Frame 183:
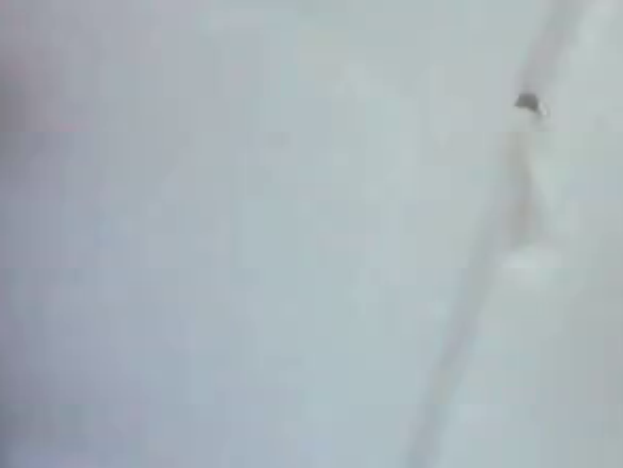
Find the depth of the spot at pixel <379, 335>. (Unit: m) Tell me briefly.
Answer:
The camera is 0.220m from the spot at pixel <379, 335>.
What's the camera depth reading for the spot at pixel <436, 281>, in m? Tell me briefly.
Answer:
0.223m from the camera.
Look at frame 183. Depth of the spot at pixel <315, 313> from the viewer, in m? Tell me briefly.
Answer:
About 0.221m from the camera.
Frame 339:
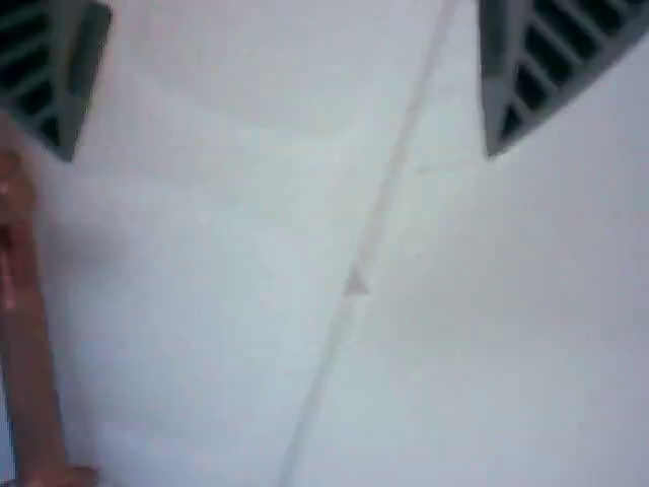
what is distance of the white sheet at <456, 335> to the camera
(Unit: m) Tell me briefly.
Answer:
It's 0.215m away.
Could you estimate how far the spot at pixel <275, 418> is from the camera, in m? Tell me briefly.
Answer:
Around 0.200m.
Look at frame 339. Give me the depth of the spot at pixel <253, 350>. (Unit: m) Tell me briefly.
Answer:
It's 0.206m away.
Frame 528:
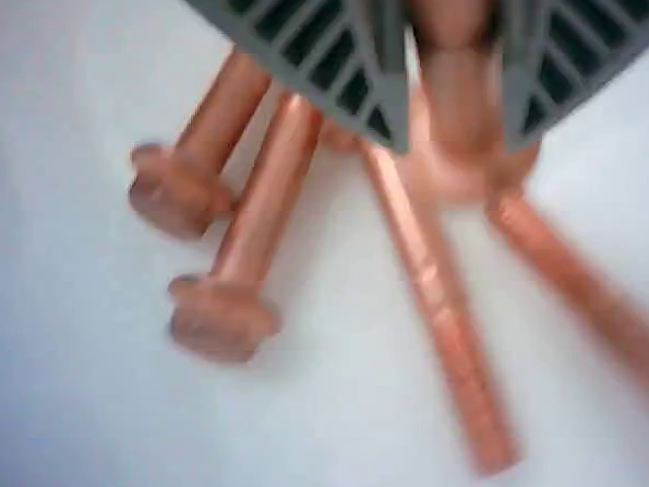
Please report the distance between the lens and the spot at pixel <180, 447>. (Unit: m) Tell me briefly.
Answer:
0.246m, roughly.
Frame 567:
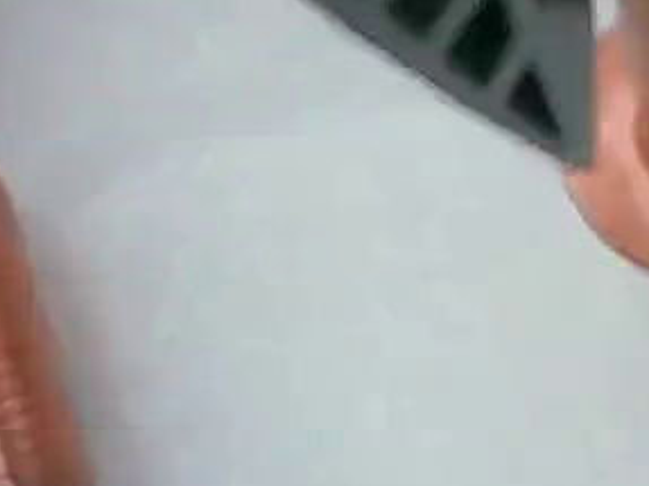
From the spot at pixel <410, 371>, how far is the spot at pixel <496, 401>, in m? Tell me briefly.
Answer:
Roughly 0.017m in a straight line.
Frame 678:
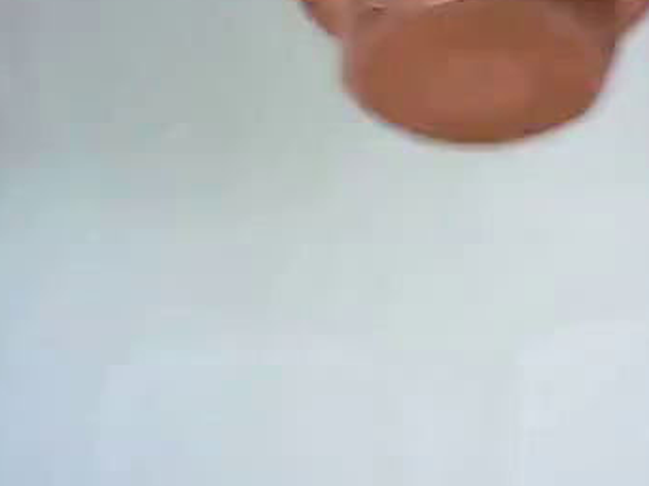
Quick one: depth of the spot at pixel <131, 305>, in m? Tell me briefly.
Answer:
Looks like 0.294m.
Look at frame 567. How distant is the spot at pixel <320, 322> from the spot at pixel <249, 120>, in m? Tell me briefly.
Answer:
They're about 0.038m apart.
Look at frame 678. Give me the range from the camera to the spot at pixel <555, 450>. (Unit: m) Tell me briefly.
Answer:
The camera is 0.312m from the spot at pixel <555, 450>.
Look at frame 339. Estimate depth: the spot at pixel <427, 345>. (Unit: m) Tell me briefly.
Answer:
Around 0.213m.
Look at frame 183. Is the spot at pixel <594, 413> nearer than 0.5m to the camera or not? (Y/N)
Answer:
Y
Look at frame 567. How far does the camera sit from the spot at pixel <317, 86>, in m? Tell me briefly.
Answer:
I'd say 0.184m.
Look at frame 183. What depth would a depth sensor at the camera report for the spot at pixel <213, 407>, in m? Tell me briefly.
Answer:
Somewhere near 0.217m.
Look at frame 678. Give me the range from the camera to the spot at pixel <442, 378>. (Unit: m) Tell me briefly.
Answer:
About 0.309m.
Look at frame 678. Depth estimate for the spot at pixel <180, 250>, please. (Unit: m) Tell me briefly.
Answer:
It's roughly 0.299m from the lens.
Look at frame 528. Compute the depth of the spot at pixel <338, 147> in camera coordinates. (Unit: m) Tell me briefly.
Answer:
0.207m.
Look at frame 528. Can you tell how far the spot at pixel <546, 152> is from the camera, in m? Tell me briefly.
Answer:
About 0.207m from the camera.
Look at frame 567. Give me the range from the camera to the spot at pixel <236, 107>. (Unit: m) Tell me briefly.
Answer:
That's 0.186m.
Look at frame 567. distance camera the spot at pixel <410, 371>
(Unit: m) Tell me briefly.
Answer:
0.186m.
